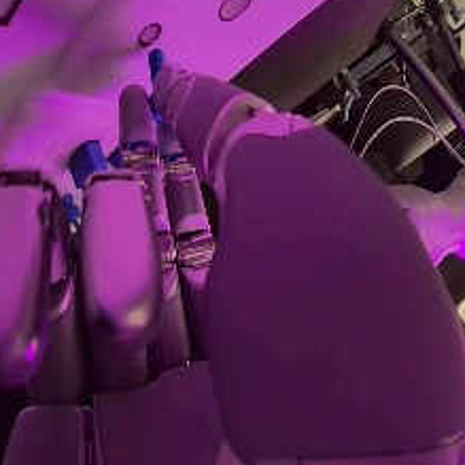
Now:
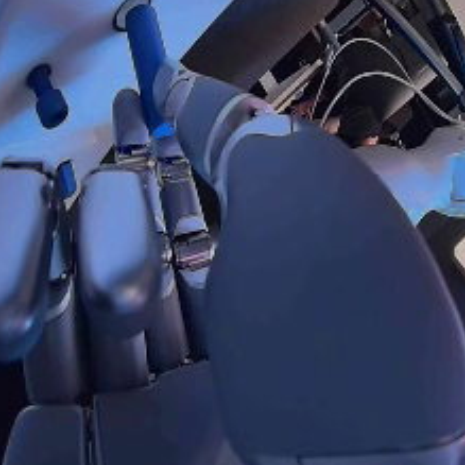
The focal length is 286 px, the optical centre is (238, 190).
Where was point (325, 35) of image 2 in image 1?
[346, 82]
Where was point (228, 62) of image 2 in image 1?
[272, 86]
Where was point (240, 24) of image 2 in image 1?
[293, 49]
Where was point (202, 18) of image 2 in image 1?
[272, 32]
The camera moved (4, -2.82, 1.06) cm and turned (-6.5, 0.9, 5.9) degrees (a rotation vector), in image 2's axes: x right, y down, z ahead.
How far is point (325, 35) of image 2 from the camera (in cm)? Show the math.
In image 1: (346, 82)
Lens distortion: too large to triangulate
Estimated depth ~ 116.5 cm
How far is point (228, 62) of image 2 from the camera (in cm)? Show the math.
In image 1: (272, 86)
Lens distortion: too large to triangulate
Estimated depth ~ 35.5 cm
